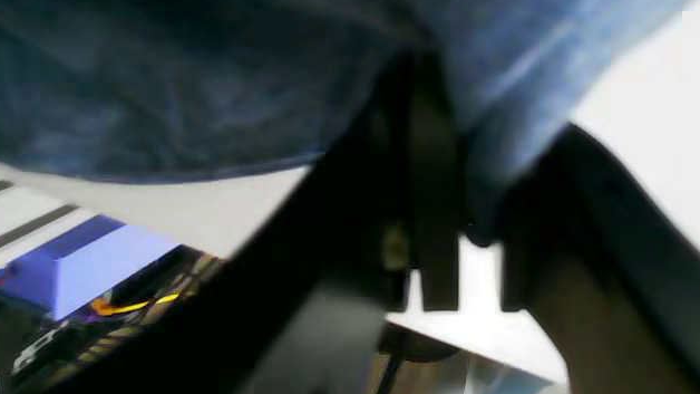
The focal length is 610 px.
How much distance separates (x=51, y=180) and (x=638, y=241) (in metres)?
0.162

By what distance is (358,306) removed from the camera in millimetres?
88

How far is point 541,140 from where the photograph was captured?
0.296ft

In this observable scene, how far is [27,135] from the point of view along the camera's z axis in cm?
15.7

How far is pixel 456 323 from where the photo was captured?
0.551ft

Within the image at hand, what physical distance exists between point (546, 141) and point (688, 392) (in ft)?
0.153

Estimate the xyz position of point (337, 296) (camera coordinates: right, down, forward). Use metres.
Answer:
(-0.001, 0.012, 0.077)

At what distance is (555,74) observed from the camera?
0.293ft

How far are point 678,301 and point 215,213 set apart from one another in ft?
0.437

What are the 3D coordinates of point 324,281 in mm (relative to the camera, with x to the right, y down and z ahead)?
(-2, 9, 71)

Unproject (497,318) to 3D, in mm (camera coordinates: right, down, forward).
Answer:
(40, 32, 163)

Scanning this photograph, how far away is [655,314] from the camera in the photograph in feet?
0.189

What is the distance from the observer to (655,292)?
6.0 centimetres

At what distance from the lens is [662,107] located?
0.130 meters

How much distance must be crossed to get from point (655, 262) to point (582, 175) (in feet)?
0.063

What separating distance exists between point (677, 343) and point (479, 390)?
100.2cm

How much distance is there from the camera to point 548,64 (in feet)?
0.292
